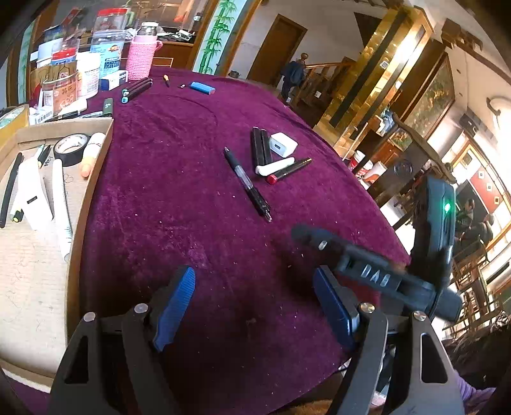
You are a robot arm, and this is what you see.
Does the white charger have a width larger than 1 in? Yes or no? yes
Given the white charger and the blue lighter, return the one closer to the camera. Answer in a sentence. The white charger is closer.
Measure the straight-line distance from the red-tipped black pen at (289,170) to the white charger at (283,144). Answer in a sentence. My estimate is 2.7 in.
